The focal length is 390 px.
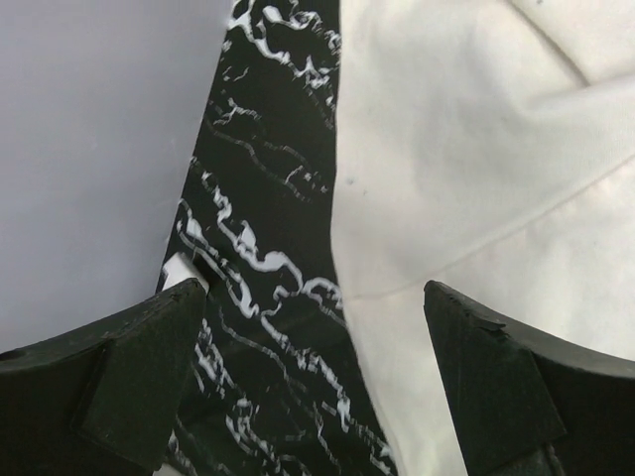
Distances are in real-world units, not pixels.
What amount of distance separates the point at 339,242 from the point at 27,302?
223 mm

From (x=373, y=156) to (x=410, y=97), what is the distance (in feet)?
0.108

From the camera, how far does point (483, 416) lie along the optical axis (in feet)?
0.330

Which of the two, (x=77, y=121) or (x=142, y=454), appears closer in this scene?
(x=142, y=454)

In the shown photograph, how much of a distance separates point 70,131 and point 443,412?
0.838ft

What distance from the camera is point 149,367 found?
0.334 ft

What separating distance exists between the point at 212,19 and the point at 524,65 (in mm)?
184

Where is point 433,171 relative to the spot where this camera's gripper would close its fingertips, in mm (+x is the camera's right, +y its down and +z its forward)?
(55, -52, 32)

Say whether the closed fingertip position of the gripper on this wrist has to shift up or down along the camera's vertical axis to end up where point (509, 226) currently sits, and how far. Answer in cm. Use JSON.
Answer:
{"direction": "up", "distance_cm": 2.6}

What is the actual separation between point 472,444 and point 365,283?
0.343 ft

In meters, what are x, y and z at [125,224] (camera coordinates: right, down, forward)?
(-0.145, -0.013, 0.288)

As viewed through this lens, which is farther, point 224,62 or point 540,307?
point 224,62

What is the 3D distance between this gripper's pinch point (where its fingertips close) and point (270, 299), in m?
0.124

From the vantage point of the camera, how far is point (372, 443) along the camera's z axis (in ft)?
0.771

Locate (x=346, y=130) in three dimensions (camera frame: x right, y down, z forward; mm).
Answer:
(15, -59, 205)

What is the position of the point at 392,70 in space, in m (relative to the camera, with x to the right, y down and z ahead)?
(0.035, -0.082, 0.184)

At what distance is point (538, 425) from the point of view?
0.077m

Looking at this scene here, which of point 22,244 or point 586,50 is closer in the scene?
point 586,50

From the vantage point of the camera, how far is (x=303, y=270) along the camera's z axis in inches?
9.59

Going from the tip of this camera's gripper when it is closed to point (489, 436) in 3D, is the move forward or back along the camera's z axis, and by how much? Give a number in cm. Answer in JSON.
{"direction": "back", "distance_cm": 5.2}

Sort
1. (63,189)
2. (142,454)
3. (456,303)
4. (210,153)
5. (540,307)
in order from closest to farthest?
1. (142,454)
2. (456,303)
3. (540,307)
4. (63,189)
5. (210,153)

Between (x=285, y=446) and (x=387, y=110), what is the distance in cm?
24.5

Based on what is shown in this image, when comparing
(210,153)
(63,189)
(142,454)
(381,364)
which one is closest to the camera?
(142,454)

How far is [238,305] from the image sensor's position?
289 millimetres

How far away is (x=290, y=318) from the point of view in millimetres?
258

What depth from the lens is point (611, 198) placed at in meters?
0.143

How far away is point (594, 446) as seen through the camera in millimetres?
63
